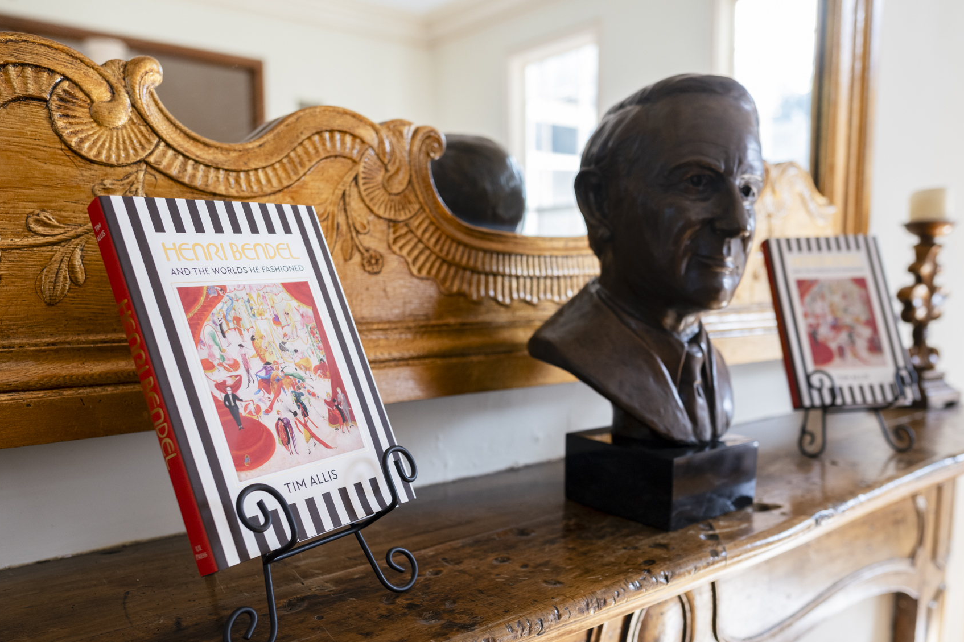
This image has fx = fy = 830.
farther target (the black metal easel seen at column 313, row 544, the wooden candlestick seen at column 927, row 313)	The wooden candlestick.
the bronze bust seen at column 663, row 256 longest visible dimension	359 mm.
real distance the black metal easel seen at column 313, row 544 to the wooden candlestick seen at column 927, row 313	1235 mm.
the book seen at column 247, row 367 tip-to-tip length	259 mm.
